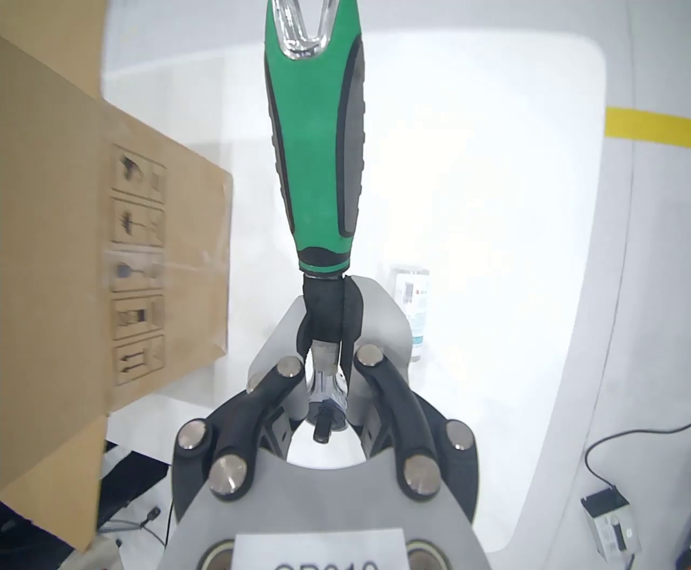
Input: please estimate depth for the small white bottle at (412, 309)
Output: approximately 257 mm
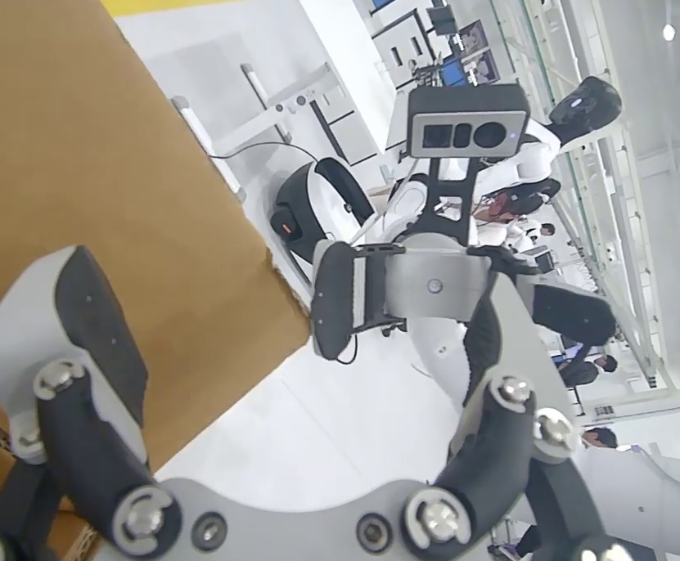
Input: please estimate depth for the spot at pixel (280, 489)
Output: approximately 1420 mm
